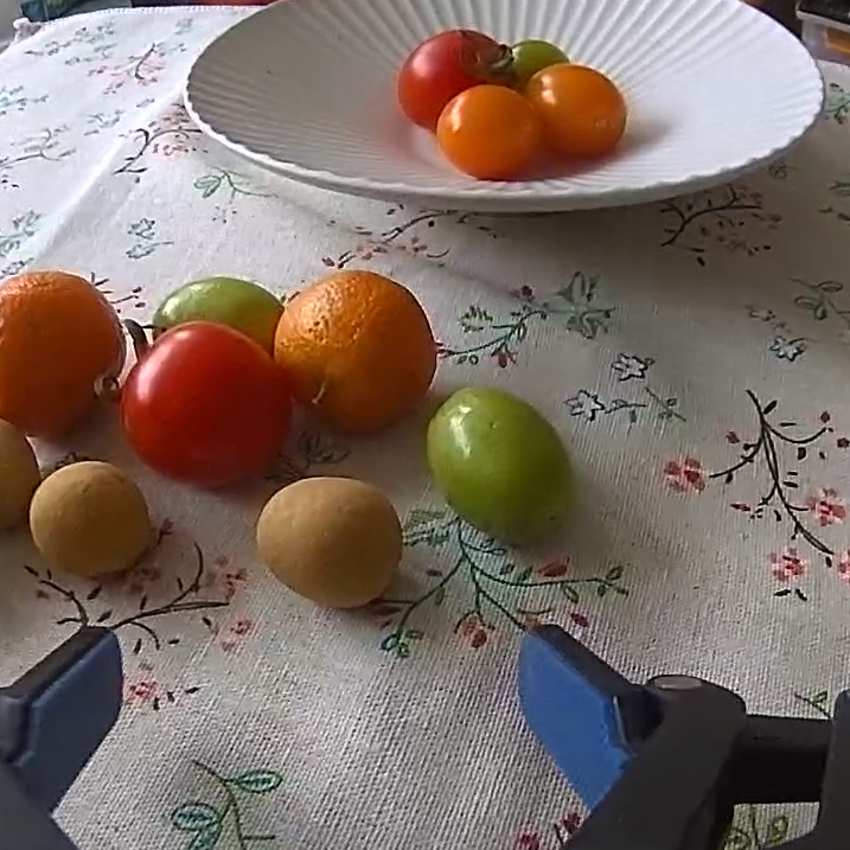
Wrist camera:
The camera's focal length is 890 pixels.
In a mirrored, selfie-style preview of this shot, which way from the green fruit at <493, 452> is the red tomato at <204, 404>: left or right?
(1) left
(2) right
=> 2
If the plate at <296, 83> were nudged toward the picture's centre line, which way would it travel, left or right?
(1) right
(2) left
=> 1
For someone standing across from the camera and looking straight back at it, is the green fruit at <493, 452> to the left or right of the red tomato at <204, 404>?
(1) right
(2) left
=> 2
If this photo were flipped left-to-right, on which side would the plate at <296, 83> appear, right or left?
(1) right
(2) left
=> 1
